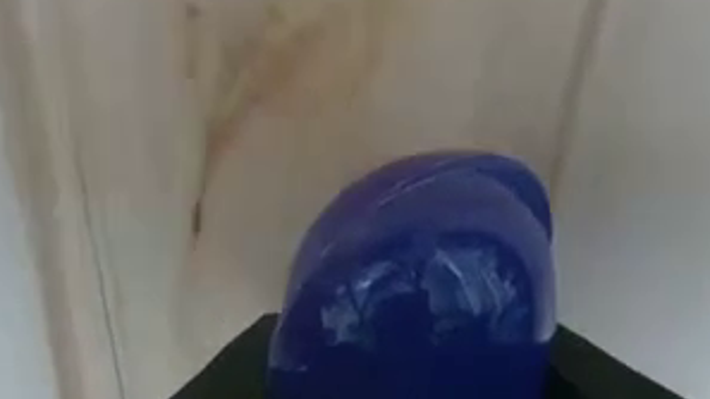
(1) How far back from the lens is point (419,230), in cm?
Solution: About 8.1 cm.
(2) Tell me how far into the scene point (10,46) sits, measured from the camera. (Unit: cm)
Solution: About 9.7 cm.
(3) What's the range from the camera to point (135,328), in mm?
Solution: About 114 mm.
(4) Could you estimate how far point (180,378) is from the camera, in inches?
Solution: About 4.6 in.
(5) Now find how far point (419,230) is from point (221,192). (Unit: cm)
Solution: About 3.6 cm.
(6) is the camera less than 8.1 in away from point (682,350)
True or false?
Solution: True.
